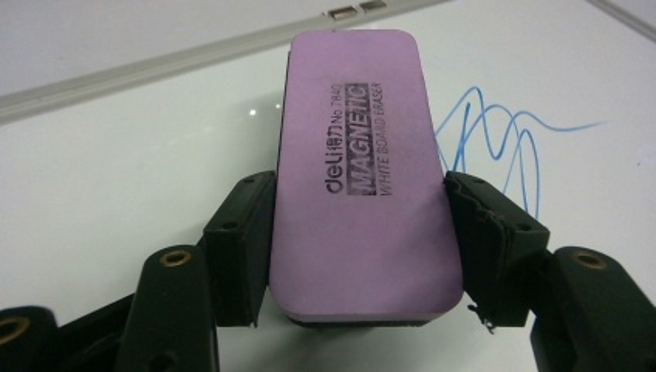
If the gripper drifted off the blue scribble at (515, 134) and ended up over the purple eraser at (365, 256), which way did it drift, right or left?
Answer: left
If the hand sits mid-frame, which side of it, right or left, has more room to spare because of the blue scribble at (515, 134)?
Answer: left
